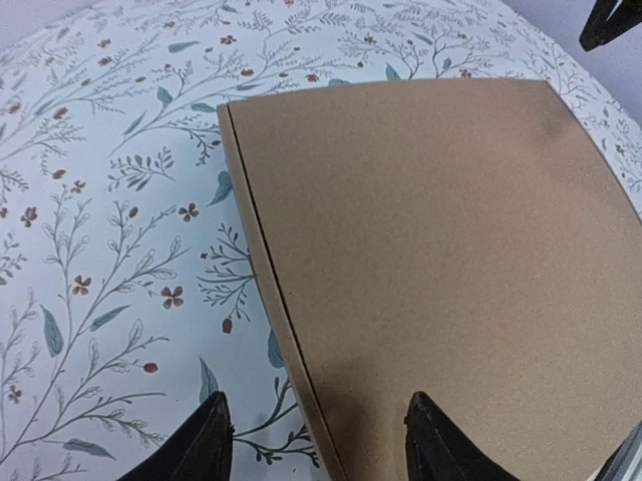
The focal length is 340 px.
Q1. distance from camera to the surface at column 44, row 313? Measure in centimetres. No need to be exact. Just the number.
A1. 16

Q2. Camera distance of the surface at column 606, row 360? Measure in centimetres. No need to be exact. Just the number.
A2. 13

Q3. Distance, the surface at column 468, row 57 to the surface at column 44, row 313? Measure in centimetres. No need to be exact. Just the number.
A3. 45

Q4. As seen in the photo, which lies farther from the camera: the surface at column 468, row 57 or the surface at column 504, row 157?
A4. surface at column 468, row 57

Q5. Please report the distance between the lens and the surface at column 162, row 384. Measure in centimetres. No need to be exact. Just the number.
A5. 16

